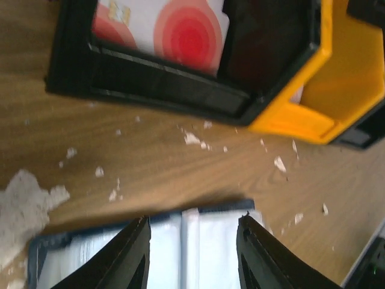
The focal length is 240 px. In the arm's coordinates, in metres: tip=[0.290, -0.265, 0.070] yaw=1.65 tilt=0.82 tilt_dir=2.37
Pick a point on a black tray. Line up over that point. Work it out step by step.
Black tray: pixel (150, 78)
Spot straight below the gripper: (131, 209)
Gap right in the image ~ -0.010 m (measured parallel to the ground, though from here the point appears right of the landing spot)
Gap up in the image ~ 0.066 m
Image right, in the arm's axes = (cos(yaw), sin(yaw)) = (cos(1.65), sin(1.65)) = (-0.079, 0.997)
Image up, in the arm's axes = (-sin(yaw), cos(yaw)) = (-0.997, -0.079)
Move = gap right * image right + gap up * image up = -0.010 * (-0.079, 0.997) + 0.066 * (-0.997, -0.079) = (-0.065, -0.015) m
New position = tip + move = (0.290, -0.265) + (-0.065, -0.015) = (0.225, -0.280) m
Length of the move = sqrt((-0.065)**2 + (-0.015)**2) = 0.067 m
Already lined up (within 0.02 m)? 0.067 >= 0.02, so no
